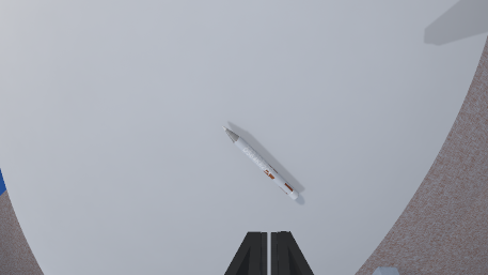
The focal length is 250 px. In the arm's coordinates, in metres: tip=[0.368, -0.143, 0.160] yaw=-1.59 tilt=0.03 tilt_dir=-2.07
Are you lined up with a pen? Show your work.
Pen: pixel (262, 164)
Going straight down, the gripper lands at: (264, 120)
Error right in the image: about -0.001 m
Error up in the image: about -0.035 m
Image right, in the arm's axes = (cos(yaw), sin(yaw)) = (cos(-1.59), sin(-1.59)) = (-0.019, -1.000)
Image up, in the arm's axes = (-sin(yaw), cos(yaw)) = (1.000, -0.019)
Move = error right * image right + error up * image up = -0.001 * (-0.019, -1.000) + (-0.035) * (1.000, -0.019) = (-0.035, 0.002) m
Target = tip + move = (0.368, -0.143) + (-0.035, 0.002) = (0.333, -0.141) m
Distance to move = sqrt((-0.035)^2 + 0.002^2) = 0.035 m
Lined up (within 0.02 m)? 0.035 >= 0.02, so no
